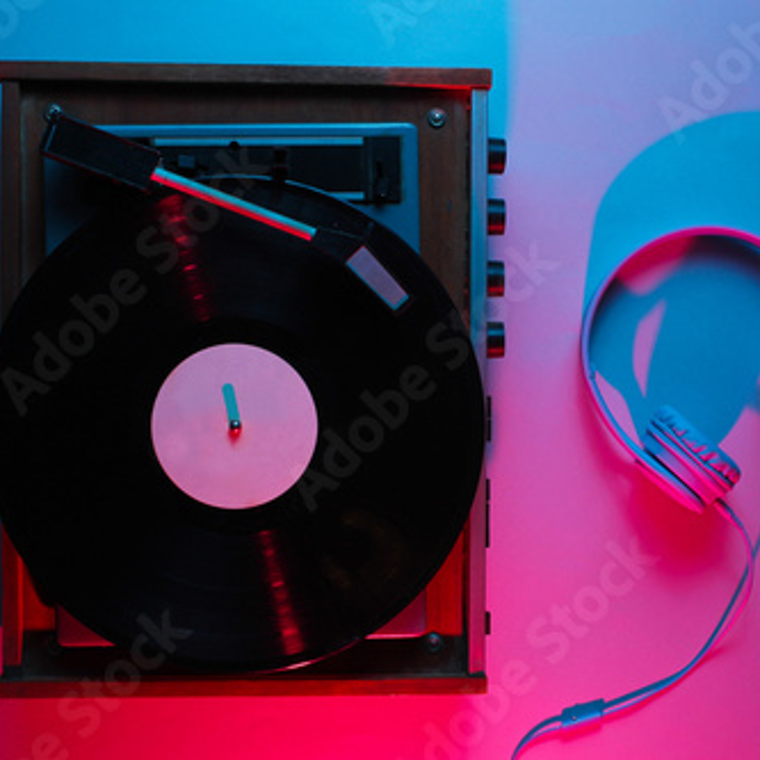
the surface at <332, 637> z distance from camera: 26.0 in
the surface at <599, 535> depth (from camera): 31.3 in
the headphone headband depth: 30.8 in
range to the wooden turntable case: 27.5 in
real distance the headphone headband @ <692, 233> to the wooden turntable case @ <437, 249>: 7.5 in
the surface at <578, 437> camera depth: 31.3 in
depth at the surface at <233, 576>: 25.9 in
